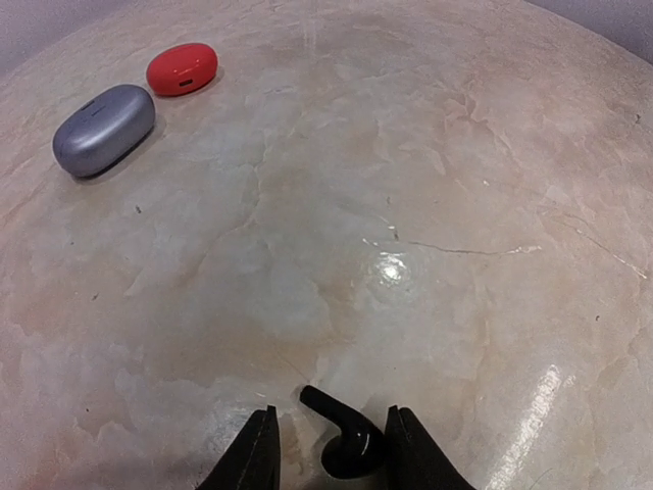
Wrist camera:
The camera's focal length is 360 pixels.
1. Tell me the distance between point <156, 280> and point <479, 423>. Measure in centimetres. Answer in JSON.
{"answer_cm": 12}
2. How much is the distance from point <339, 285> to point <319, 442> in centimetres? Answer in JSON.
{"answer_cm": 5}
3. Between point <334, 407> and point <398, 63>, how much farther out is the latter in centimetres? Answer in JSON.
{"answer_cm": 13}
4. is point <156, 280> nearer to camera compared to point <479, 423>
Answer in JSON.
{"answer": false}
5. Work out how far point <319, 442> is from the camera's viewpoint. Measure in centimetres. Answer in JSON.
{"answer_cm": 10}
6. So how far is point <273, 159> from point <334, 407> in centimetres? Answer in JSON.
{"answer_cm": 11}
